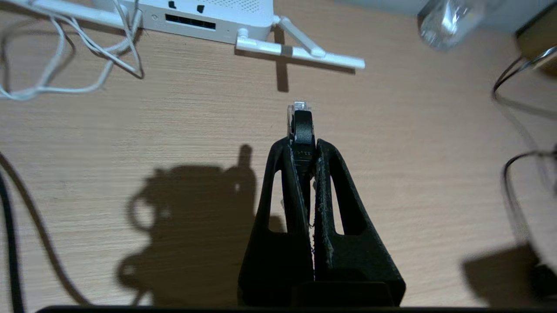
Checking: how far is the spot at x=499, y=213 from my camera right now?
A) 85 mm
B) 44 mm
C) 166 mm
D) 324 mm

D) 324 mm

Less than 200 mm between the lens and the spot at x=484, y=81?
A) No
B) Yes

A) No

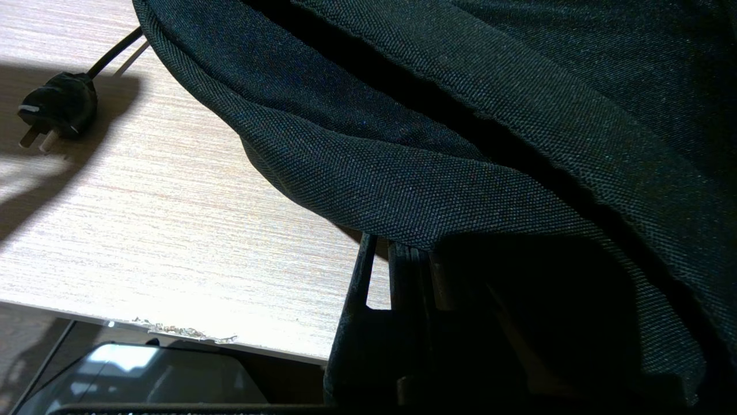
Checking: how far is the spot at x=139, y=134 from my camera right now?
A) 222 mm
B) 134 mm

A) 222 mm

Less than 120 mm between the lens and the spot at x=105, y=96?
A) No
B) Yes

A) No

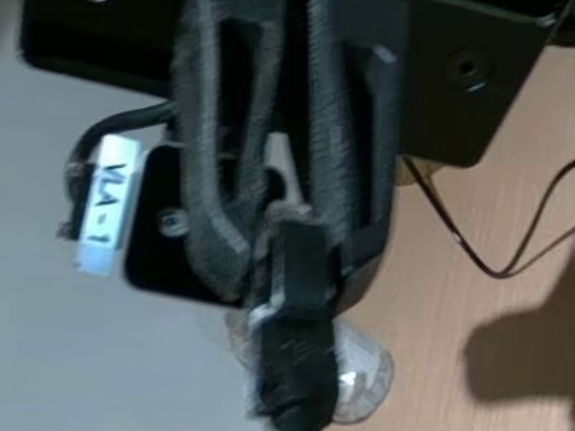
Checking: how far is the spot at x=431, y=400 from my camera right now?
A) 1206 mm
B) 183 mm
C) 343 mm
D) 644 mm

D) 644 mm

Less than 1000 mm between the lens and the spot at x=461, y=416?
A) No
B) Yes

B) Yes

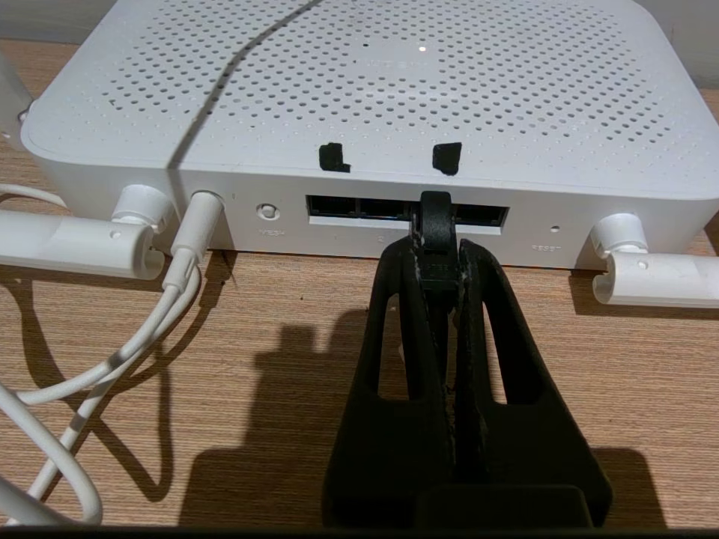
Checking: how far is the spot at x=490, y=135 from my camera right now?
A) 148 mm
B) 42 mm
C) 79 mm
D) 278 mm

A) 148 mm

Less than 390 mm between the lens and the spot at x=315, y=320?
A) Yes
B) No

A) Yes

